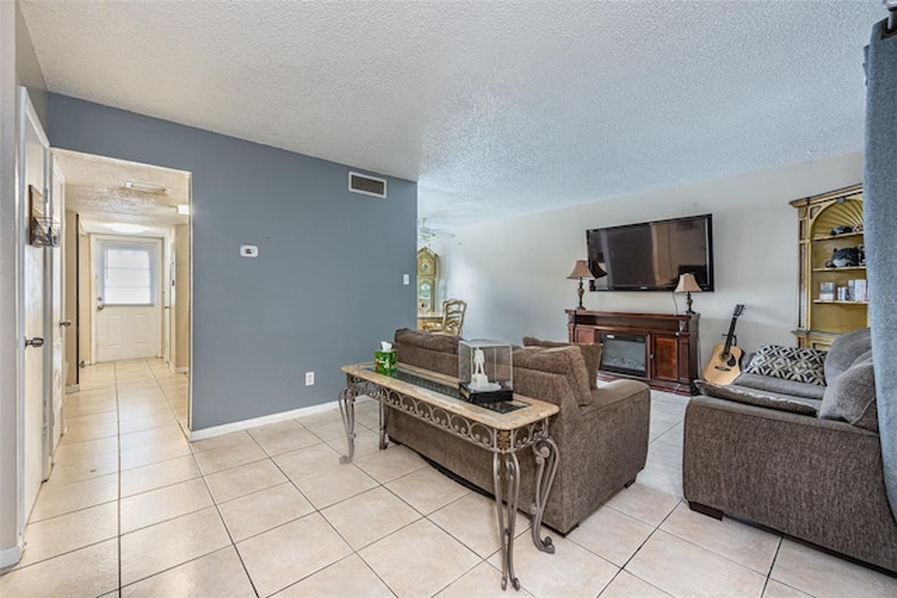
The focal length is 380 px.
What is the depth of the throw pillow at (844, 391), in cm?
160.3
